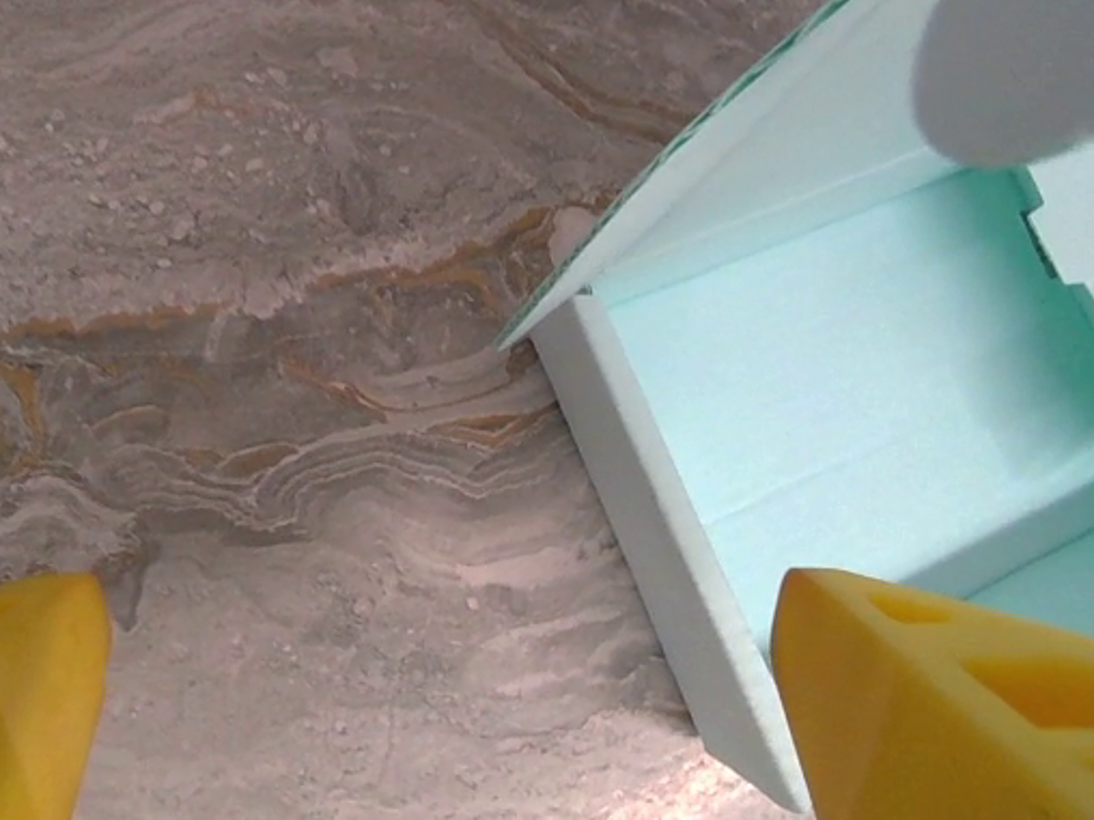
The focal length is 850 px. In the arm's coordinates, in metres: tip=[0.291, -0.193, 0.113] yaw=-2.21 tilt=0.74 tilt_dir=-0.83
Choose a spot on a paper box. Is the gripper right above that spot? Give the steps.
Paper box: at (847, 371)
Going straight down, the gripper lands at: (364, 583)
Error right in the image ≈ 0.122 m
Error up in the image ≈ 0.049 m
Image right, in the arm's axes = (cos(yaw), sin(yaw)) = (cos(-2.21), sin(-2.21)) = (-0.597, -0.803)
Image up, in the arm's axes = (-sin(yaw), cos(yaw)) = (0.803, -0.597)
Move = error right × image right + error up × image up = 0.122 × (-0.597, -0.803) + 0.049 × (0.803, -0.597) = (-0.033, -0.127) m
Goal = tip + move = (0.291, -0.193) + (-0.033, -0.127) = (0.258, -0.320) m
Length of the move = √((-0.033)² + (-0.127)²) = 0.131 m
Lined up (within 0.02 m)? 0.131 ≥ 0.02, so no
